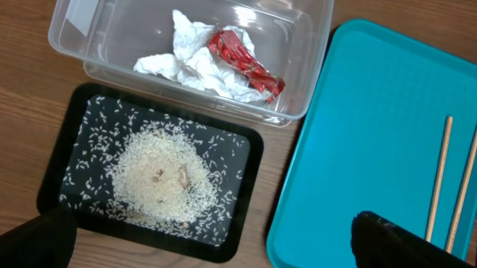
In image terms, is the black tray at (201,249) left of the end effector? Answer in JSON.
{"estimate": true}
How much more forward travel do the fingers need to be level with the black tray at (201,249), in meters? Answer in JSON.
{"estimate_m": 0.222}
